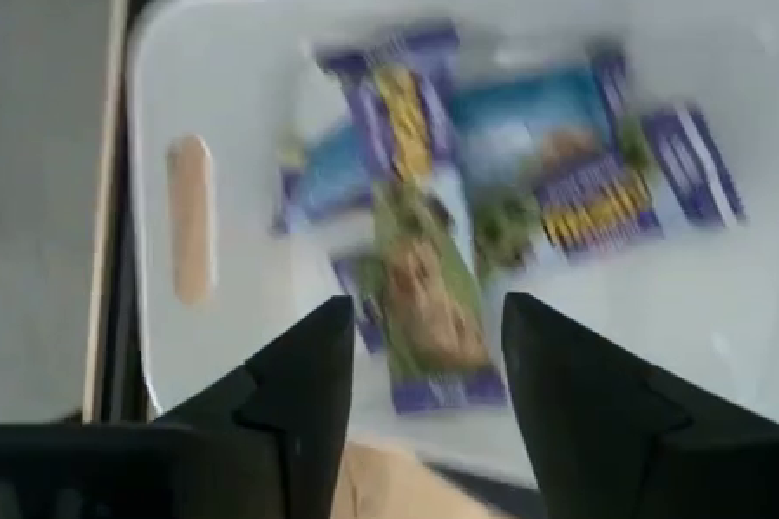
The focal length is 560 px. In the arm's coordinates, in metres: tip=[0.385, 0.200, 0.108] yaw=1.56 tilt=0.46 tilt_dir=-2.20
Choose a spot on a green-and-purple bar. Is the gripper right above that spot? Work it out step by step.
Green-and-purple bar: pixel (420, 297)
Where the gripper would land: (506, 260)
Offset right in the image: about -0.028 m
Offset up in the image: about -0.013 m
Image right, in the arm's axes = (cos(yaw), sin(yaw)) = (cos(1.56), sin(1.56)) = (0.011, 1.000)
Image up, in the arm's axes = (-sin(yaw), cos(yaw)) = (-1.000, 0.011)
Move = offset right * image right + offset up * image up = -0.028 * (0.011, 1.000) + (-0.013) * (-1.000, 0.011) = (0.013, -0.028) m
Goal = tip + move = (0.385, 0.200) + (0.013, -0.028) = (0.398, 0.172) m
Length of the move = sqrt(0.013^2 + (-0.028)^2) = 0.031 m
Lined up (within 0.02 m)? 0.031 >= 0.02, so no
